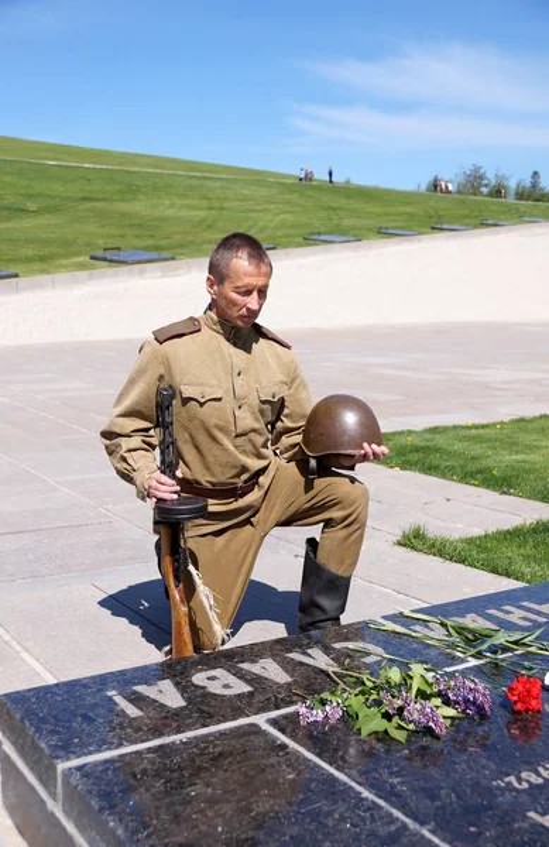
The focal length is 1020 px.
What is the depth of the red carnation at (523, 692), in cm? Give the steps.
Endpoints: (523, 675), (524, 715)
Real size: about 11.7 cm
Apparent size = sqrt((524 - 523)^2 + (715 - 675)^2) = 40 px
Depth = focal length * real size / apparent size = 1020 * 11.7 / 40 = 298.4 cm
